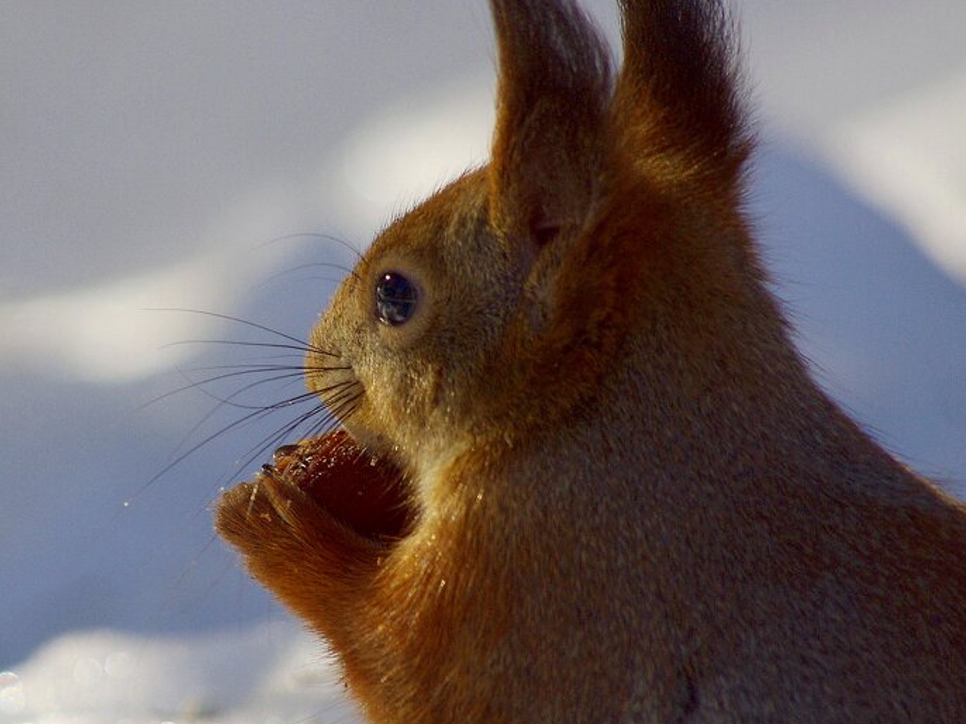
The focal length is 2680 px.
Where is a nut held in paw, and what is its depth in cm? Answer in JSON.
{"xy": [348, 483], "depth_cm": 40.8}
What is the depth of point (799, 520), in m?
0.355
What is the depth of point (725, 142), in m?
0.390
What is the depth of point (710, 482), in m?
0.358
